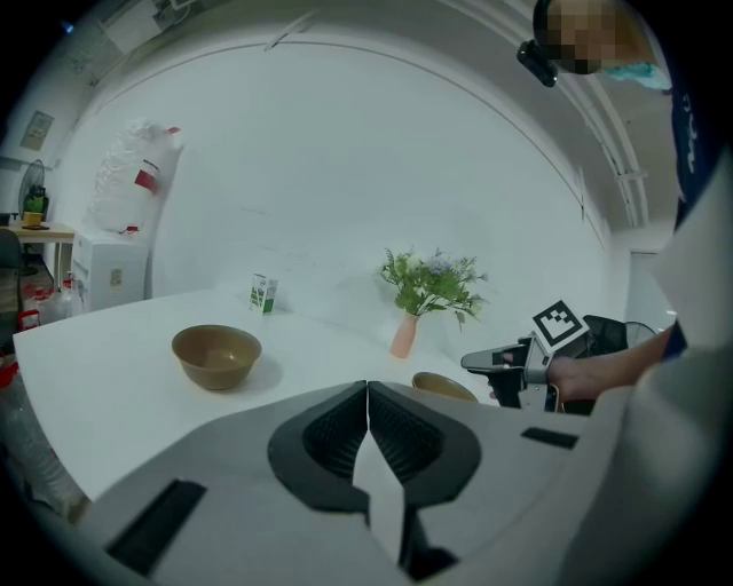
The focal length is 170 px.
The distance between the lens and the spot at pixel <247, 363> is 18.1 cm.
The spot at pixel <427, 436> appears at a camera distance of 5.4 cm.
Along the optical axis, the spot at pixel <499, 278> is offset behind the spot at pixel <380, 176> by 12.2 cm.
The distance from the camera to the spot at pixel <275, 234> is 52.5 cm.
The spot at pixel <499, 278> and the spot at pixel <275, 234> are 93.1 cm apart.
